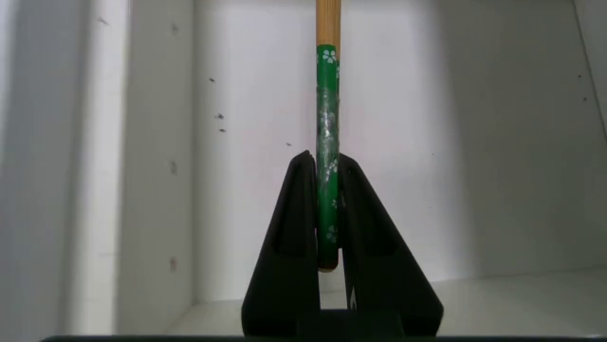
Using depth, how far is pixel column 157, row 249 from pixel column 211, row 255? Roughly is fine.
roughly 3 in

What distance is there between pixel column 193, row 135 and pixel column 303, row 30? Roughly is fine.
It's about 6 in.

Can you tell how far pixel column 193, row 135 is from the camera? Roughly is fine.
Roughly 11 in from the viewpoint.

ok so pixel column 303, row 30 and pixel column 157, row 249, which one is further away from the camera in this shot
Pixel column 303, row 30, it's more distant.

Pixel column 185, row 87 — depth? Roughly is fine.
Roughly 10 in from the viewpoint.

